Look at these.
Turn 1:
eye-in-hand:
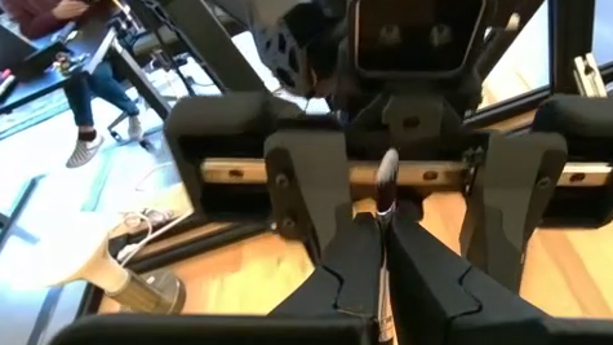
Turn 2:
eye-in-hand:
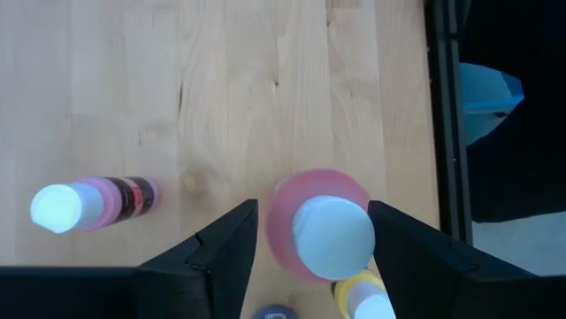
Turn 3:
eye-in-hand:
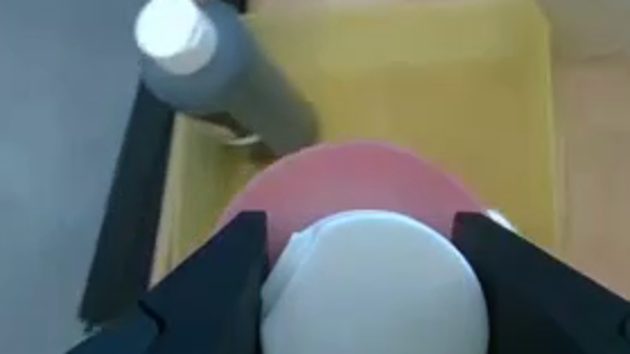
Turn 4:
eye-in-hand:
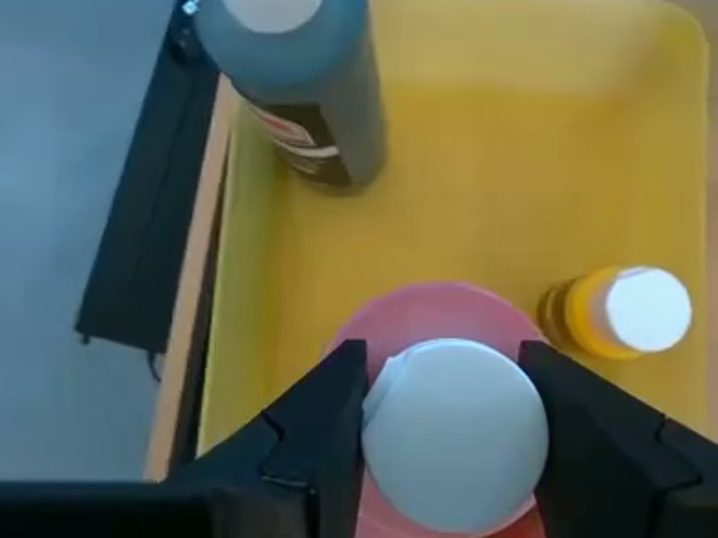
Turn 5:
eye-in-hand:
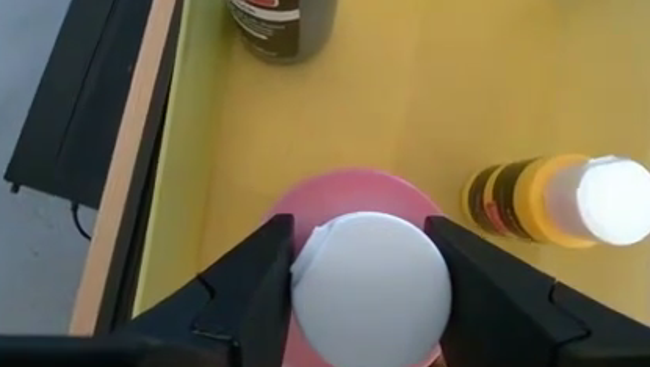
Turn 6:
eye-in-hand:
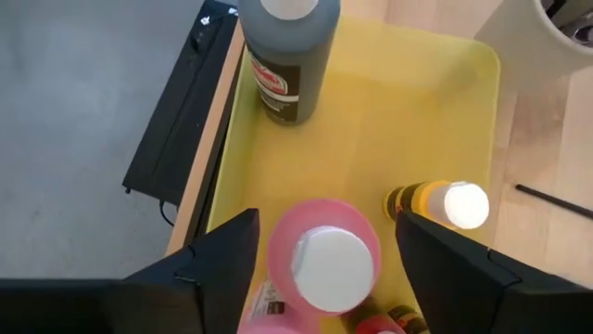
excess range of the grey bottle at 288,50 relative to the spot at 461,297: 72 mm
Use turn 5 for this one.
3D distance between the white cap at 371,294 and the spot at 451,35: 195 mm
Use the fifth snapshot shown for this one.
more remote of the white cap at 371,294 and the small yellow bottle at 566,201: the small yellow bottle
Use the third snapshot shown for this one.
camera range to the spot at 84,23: 1497 mm
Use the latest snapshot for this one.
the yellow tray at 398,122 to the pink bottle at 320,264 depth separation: 177 mm
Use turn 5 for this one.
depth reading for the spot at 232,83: 240 mm
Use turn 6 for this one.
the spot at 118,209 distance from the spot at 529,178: 1180 mm
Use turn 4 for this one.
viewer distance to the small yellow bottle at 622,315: 183 mm
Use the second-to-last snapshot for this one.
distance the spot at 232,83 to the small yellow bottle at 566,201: 154 mm
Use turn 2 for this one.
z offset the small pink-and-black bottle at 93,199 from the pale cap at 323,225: 70 mm
